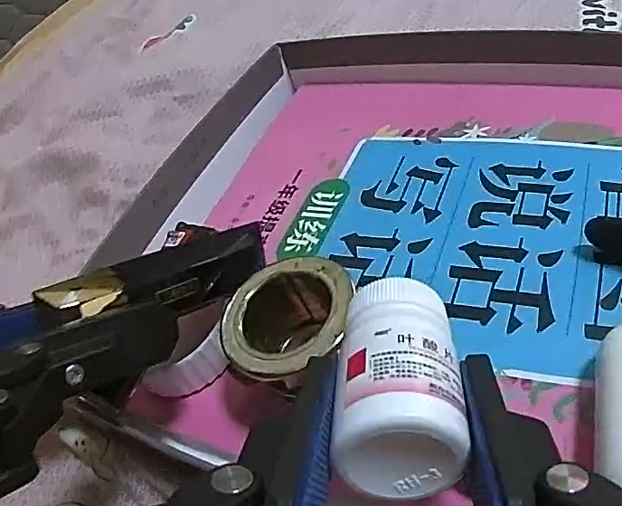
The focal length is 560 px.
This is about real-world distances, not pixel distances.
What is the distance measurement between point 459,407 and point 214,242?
0.11 m

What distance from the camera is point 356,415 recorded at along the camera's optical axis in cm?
9.6

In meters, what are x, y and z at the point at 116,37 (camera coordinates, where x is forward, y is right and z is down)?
(0.465, -0.186, -0.193)

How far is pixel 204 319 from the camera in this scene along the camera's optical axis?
0.20 meters

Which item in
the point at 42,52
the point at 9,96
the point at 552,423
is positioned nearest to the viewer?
the point at 552,423

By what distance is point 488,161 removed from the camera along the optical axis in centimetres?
22.4

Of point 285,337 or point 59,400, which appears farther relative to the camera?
point 285,337

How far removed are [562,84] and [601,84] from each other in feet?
0.07

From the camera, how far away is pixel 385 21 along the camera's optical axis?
1.148 feet

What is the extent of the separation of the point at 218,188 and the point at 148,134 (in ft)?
0.30

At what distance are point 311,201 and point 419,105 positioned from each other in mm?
78

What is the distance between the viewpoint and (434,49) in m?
0.26

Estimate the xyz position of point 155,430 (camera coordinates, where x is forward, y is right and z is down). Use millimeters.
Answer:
(159, -48, 54)

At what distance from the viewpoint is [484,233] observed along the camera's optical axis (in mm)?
199

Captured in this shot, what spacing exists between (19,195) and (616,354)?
0.35 meters

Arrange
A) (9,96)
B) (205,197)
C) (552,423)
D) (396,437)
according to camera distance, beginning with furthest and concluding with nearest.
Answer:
(9,96) → (205,197) → (552,423) → (396,437)

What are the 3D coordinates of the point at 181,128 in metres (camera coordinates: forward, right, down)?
(0.323, -0.080, -0.074)

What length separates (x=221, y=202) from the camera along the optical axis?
26.6cm

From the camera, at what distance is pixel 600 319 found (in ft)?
0.52

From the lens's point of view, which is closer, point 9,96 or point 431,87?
point 431,87

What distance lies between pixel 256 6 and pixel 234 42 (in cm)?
6.2

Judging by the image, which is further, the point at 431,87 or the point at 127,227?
the point at 431,87

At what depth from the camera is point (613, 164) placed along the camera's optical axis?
200mm
